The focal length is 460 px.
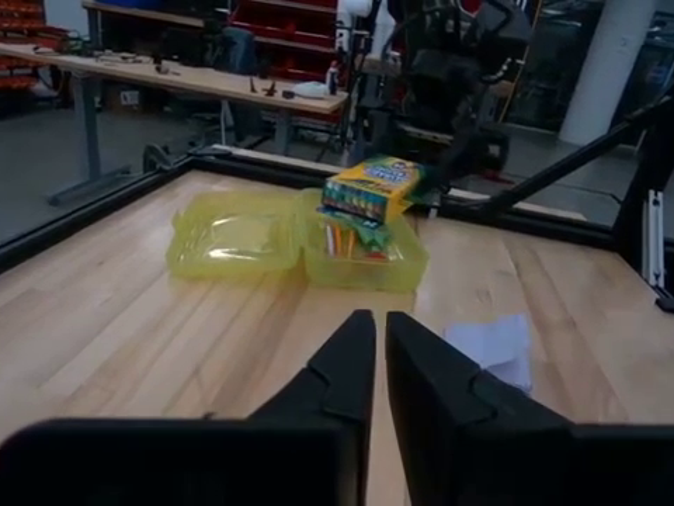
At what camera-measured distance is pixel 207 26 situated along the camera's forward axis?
3295mm

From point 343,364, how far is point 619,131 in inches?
29.21

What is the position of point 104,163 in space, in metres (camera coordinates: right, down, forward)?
(-1.523, -0.584, 2.997)

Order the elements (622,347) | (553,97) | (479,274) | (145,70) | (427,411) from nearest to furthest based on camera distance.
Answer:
(427,411) → (622,347) → (479,274) → (145,70) → (553,97)

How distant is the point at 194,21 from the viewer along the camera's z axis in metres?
3.51

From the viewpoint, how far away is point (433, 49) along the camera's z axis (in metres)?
0.53

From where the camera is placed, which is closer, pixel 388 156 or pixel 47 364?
pixel 47 364

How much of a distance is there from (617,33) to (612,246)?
15.837 feet

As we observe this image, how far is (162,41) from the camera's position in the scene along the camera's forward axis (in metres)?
2.98

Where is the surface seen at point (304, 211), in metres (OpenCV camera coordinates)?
(-0.043, -0.054, 0.602)

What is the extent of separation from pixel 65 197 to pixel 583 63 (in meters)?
4.80

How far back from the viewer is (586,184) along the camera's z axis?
384.7 centimetres

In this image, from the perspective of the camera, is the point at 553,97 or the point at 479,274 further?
the point at 553,97

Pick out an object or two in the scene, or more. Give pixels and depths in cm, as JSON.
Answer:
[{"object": "open yellow case", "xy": [301, 243], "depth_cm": 52.9}]

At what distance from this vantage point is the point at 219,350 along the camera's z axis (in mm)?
388

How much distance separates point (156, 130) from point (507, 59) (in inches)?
153.58

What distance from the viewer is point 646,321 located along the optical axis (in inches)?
20.96

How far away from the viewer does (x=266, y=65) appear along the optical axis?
3.63m
